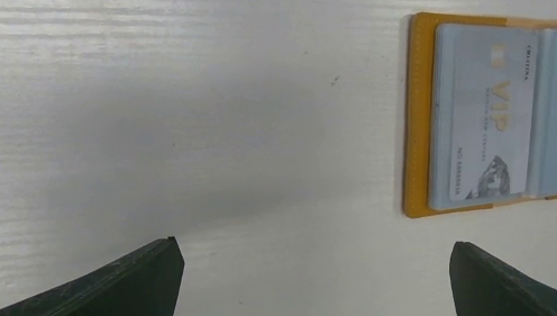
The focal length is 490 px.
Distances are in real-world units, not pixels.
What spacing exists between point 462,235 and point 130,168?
180 mm

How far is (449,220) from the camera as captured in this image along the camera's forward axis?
0.263 metres

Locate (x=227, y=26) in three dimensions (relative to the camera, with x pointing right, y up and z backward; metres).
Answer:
(-0.021, 0.054, -0.212)

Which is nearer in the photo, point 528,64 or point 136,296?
point 136,296

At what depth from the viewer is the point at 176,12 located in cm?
20.5

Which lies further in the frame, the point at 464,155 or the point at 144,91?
the point at 464,155

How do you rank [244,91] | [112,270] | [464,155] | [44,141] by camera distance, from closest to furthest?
[112,270]
[44,141]
[244,91]
[464,155]

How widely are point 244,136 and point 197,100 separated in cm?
2.5

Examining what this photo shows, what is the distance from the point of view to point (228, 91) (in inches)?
8.50

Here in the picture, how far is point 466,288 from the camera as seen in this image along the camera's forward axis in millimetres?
124

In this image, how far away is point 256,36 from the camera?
0.216 metres

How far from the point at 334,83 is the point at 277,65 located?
0.028 meters

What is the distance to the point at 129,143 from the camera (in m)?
0.207

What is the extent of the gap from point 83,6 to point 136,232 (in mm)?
91

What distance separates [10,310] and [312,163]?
0.511 ft

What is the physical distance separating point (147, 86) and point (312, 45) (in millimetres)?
74

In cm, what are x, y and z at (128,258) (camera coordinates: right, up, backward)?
(-3.8, -2.6, -12.7)

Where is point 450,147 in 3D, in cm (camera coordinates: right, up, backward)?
(8.8, 0.5, -24.2)

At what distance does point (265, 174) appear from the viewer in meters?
0.226

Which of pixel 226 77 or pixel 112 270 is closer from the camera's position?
pixel 112 270

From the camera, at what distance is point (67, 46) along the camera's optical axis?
0.640 feet

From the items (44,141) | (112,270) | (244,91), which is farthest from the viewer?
(244,91)

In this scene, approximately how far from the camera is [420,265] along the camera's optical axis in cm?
26.1
